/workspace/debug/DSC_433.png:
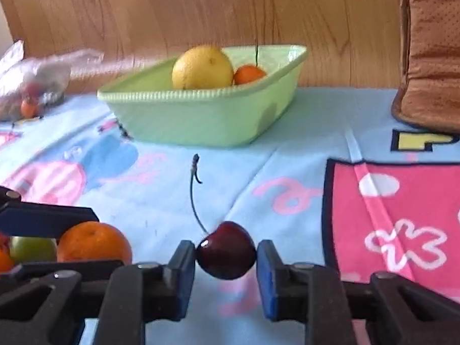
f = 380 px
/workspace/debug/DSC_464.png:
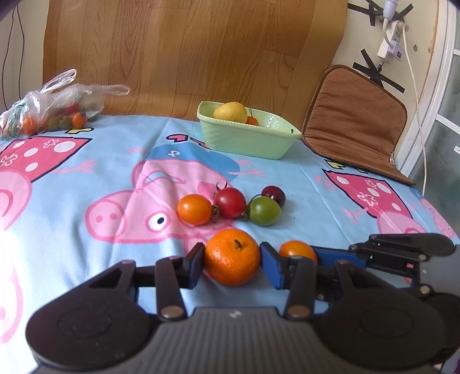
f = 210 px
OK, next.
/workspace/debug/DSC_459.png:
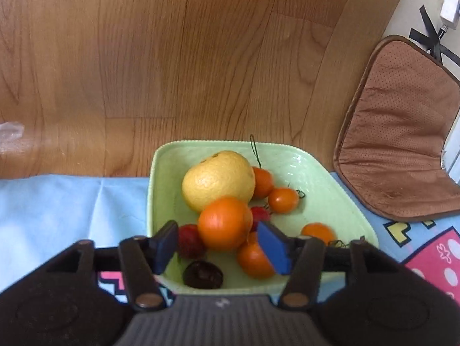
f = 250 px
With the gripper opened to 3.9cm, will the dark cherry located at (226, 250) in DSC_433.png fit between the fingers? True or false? true
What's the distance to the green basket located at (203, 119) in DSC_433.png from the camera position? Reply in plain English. Measured from the camera, the green basket located at (203, 119) in DSC_433.png is 29.6cm away.
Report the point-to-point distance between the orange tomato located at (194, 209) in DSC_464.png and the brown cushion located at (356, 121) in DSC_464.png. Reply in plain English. The orange tomato located at (194, 209) in DSC_464.png and the brown cushion located at (356, 121) in DSC_464.png sit about 55.8cm from each other.
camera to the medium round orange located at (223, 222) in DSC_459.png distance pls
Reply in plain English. Seen from the camera, the medium round orange located at (223, 222) in DSC_459.png lies at a depth of 15.8cm.
